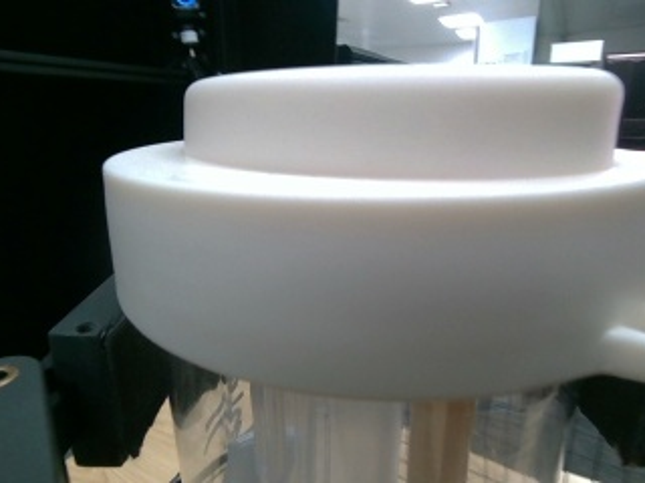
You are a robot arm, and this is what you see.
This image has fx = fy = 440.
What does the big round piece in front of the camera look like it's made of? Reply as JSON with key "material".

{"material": "plastic"}

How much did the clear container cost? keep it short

Can't tell from a photo

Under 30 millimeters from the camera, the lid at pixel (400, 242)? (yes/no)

No

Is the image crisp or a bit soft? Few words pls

A bit soft and blurry

